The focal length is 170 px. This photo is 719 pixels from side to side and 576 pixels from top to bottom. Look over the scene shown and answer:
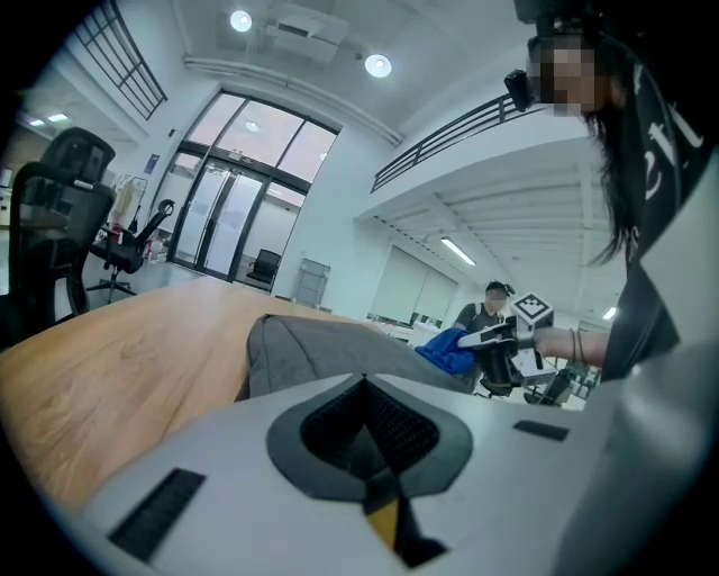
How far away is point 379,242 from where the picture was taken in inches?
167.54

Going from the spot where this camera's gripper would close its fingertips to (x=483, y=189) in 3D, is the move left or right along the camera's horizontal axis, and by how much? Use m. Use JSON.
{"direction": "right", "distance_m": 1.562}

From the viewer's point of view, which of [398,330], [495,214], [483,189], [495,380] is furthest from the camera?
[398,330]

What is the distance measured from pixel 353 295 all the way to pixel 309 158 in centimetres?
362.4

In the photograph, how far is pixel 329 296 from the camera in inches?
156.16

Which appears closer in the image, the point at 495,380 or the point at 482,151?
the point at 495,380

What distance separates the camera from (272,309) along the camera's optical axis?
2.145 feet

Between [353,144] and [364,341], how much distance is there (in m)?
5.02

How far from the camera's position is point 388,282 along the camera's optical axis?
4.67 metres

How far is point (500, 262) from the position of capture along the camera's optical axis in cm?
332.4

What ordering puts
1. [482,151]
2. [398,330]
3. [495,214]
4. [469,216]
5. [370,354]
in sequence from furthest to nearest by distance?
[398,330], [469,216], [495,214], [482,151], [370,354]

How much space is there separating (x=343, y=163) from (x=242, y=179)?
2.40 m

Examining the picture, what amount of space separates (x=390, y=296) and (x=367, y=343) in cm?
460.8

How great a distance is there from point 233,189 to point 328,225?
7.861ft

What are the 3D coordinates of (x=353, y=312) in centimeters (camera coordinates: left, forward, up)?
(21.0, 427.3, -59.0)

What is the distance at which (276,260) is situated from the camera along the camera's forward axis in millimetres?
3445

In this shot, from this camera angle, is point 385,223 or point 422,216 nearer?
point 422,216

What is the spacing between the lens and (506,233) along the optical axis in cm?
227.3

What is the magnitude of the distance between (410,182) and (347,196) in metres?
2.05

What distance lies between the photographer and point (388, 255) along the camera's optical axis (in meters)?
4.41

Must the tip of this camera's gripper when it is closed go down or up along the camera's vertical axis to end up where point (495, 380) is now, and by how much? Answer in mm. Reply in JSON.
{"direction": "down", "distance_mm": 126}

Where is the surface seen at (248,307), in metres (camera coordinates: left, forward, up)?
(0.425, 0.571, -0.071)

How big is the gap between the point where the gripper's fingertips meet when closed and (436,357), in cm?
26.0

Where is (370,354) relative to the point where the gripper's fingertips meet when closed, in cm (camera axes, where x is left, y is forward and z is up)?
(-0.3, 10.4, -3.3)

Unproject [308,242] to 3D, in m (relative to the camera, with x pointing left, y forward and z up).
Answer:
(1.177, 3.592, 1.031)

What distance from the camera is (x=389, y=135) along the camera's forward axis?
11.564 feet

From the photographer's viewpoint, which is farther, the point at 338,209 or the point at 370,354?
the point at 338,209
